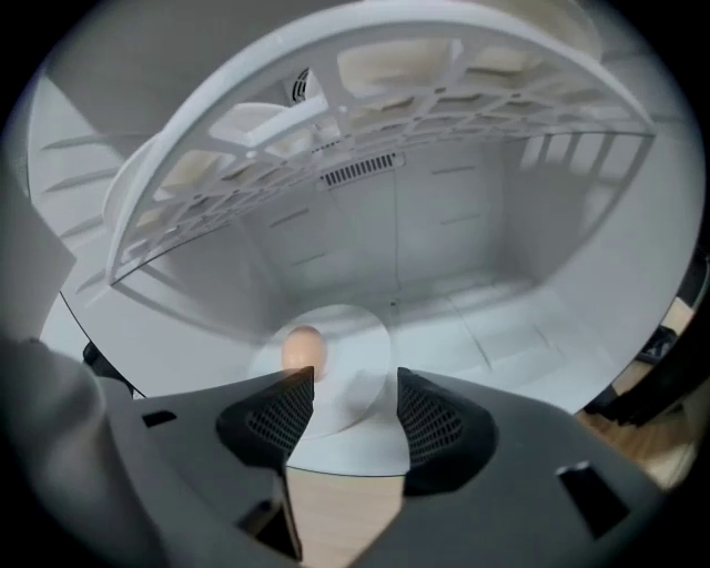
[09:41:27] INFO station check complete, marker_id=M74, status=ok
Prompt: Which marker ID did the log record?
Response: M74

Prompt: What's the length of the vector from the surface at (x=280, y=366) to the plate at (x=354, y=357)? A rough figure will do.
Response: Approximately 0.09 metres.

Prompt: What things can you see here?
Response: Egg-shaped object, white plate, lattice rack, dishes, slotted vent, gripper jaws

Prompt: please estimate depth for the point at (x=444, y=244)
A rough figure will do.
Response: Approximately 0.20 metres.

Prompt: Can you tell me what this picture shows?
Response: A gripper reaches into a white cabinet where a light orange, egg-shaped object rests on a round white plate below a lattice rack holding dishes.

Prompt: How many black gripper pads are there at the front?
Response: There are two black gripper pads.

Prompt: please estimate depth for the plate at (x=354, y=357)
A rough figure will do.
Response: Approximately 0.16 metres.

